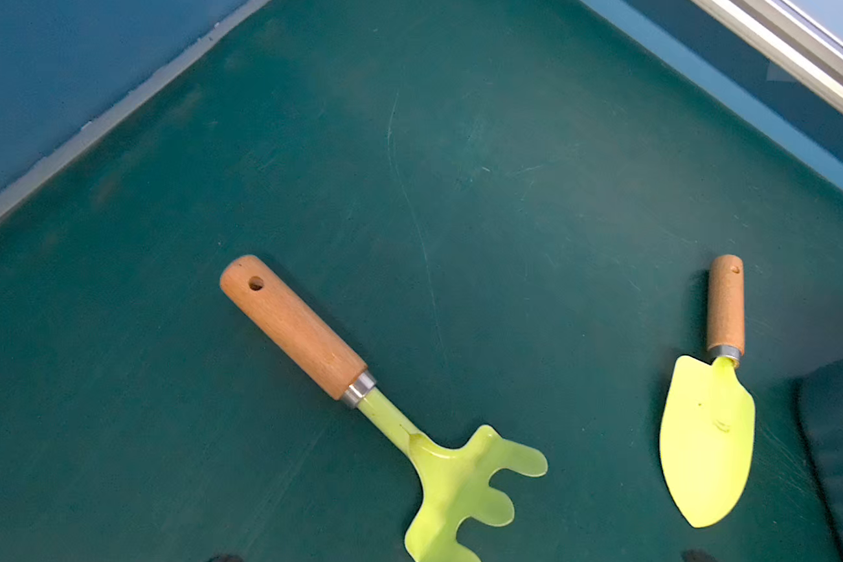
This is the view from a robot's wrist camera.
Input: How far past the fingertips, in the pointing direction, is the rake at (442,483)? Round it.
Output: 4in.
Input: Please say whether the rake at (442,483) lies to the right of the robot's hand. True or false?
Output: False.
